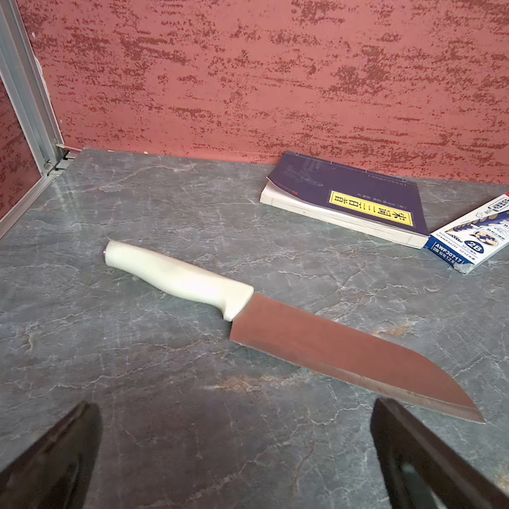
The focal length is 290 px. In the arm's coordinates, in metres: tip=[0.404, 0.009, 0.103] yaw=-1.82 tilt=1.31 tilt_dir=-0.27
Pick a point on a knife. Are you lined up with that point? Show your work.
Knife: pixel (305, 340)
Going straight down, the gripper lands at: (224, 483)
Error right in the image ≈ 0.059 m
Error up in the image ≈ 0.083 m
Image right, in the arm's axes = (cos(yaw), sin(yaw)) = (cos(-1.82), sin(-1.82)) = (-0.247, -0.969)
Image up, in the arm's axes = (-sin(yaw), cos(yaw)) = (0.969, -0.247)
Move = error right * image right + error up * image up = 0.059 * (-0.247, -0.969) + 0.083 * (0.969, -0.247) = (0.066, -0.078) m
New position = tip + move = (0.404, 0.009) + (0.066, -0.078) = (0.470, -0.069) m
Length of the move = sqrt(0.066^2 + (-0.078)^2) = 0.102 m
Lined up (within 0.02 m)? 0.102 >= 0.02, so no
